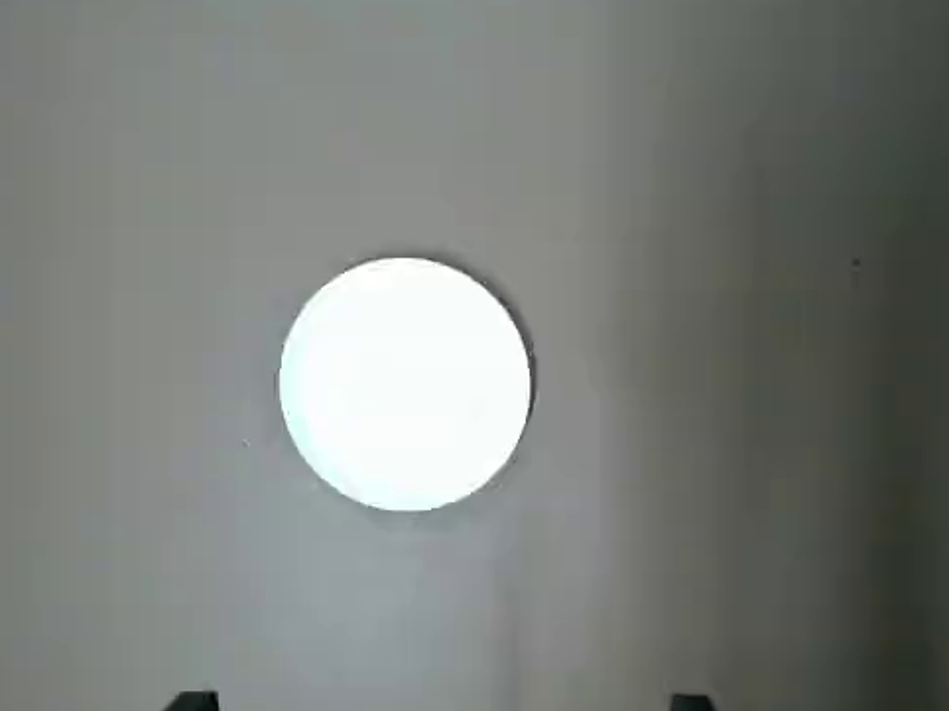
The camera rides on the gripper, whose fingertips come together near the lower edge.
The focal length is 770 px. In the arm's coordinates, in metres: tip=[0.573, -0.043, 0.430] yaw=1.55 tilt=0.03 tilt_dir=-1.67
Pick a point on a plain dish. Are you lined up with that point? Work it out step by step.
Plain dish: pixel (406, 381)
Where the gripper would land: (504, 456)
Error right in the picture: about -0.073 m
Error up in the picture: about 0.055 m
Picture right, in the arm's axes = (cos(yaw), sin(yaw)) = (cos(1.55), sin(1.55)) = (0.021, 1.000)
Picture up, in the arm's axes = (-sin(yaw), cos(yaw)) = (-1.000, 0.021)
Move = error right * picture right + error up * picture up = -0.073 * (0.021, 1.000) + 0.055 * (-1.000, 0.021) = (-0.057, -0.072) m
Target = tip + move = (0.573, -0.043) + (-0.057, -0.072) = (0.516, -0.115) m
Distance to move = sqrt((-0.057)^2 + (-0.072)^2) = 0.092 m
Lined up (within 0.02 m)? 0.092 >= 0.02, so no
